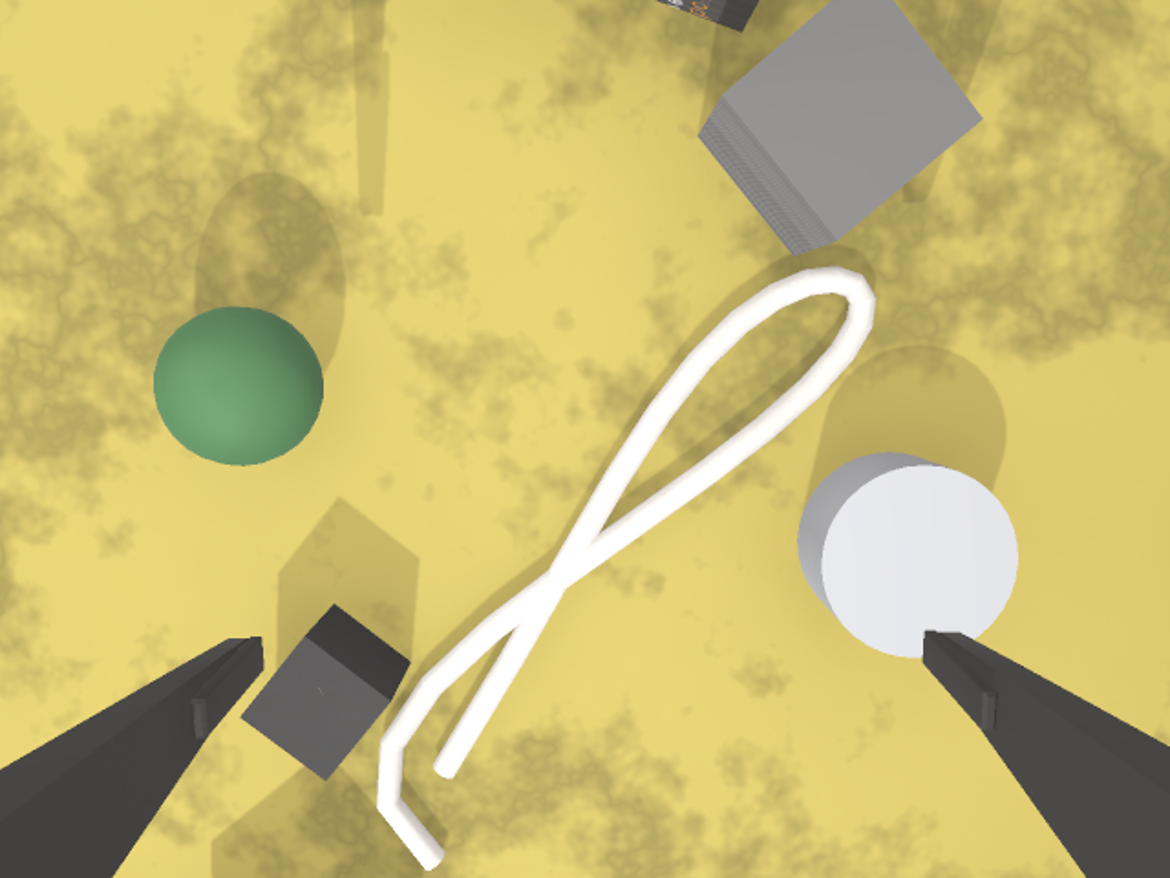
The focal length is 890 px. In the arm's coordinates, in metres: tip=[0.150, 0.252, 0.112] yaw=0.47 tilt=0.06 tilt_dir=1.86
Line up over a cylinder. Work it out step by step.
Cylinder: pixel (907, 551)
Spot straight below the gripper: (588, 555)
Error right in the image: about 0.065 m
Error up in the image: about 0.004 m
Image right, in the arm's axes = (cos(yaw), sin(yaw)) = (cos(0.47), sin(0.47)) = (0.892, 0.453)
Image up, in the arm's axes = (-sin(yaw), cos(yaw)) = (-0.453, 0.892)
Move = error right * image right + error up * image up = 0.065 * (0.892, 0.453) + 0.004 * (-0.453, 0.892) = (0.056, 0.033) m
Target = tip + move = (0.150, 0.252) + (0.056, 0.033) = (0.206, 0.285) m
Length of the move = sqrt(0.056^2 + 0.033^2) = 0.065 m
Lined up before the move (within 0.02 m)? 0.065 >= 0.02, so no
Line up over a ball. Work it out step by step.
Ball: pixel (238, 386)
Spot straight below the gripper: (588, 555)
Error right in the image: about -0.064 m
Error up in the image: about 0.039 m
Image right, in the arm's axes = (cos(yaw), sin(yaw)) = (cos(0.47), sin(0.47)) = (0.892, 0.453)
Image up, in the arm's axes = (-sin(yaw), cos(yaw)) = (-0.453, 0.892)
Move = error right * image right + error up * image up = -0.064 * (0.892, 0.453) + 0.039 * (-0.453, 0.892) = (-0.075, 0.006) m
Target = tip + move = (0.150, 0.252) + (-0.075, 0.006) = (0.075, 0.258) m
Length of the move = sqrt((-0.075)^2 + 0.006^2) = 0.075 m
Lined up before the move (within 0.02 m)? 0.075 >= 0.02, so no
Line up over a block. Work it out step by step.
Block: pixel (328, 692)
Spot straight below the gripper: (588, 555)
Error right in the image: about -0.053 m
Error up in the image: about -0.023 m
Image right, in the arm's axes = (cos(yaw), sin(yaw)) = (cos(0.47), sin(0.47)) = (0.892, 0.453)
Image up, in the arm's axes = (-sin(yaw), cos(yaw)) = (-0.453, 0.892)
Move = error right * image right + error up * image up = -0.053 * (0.892, 0.453) + (-0.023) * (-0.453, 0.892) = (-0.037, -0.045) m
Target = tip + move = (0.150, 0.252) + (-0.037, -0.045) = (0.113, 0.207) m
Length of the move = sqrt((-0.037)^2 + (-0.045)^2) = 0.058 m
Lined up before the move (within 0.02 m)? 0.058 >= 0.02, so no
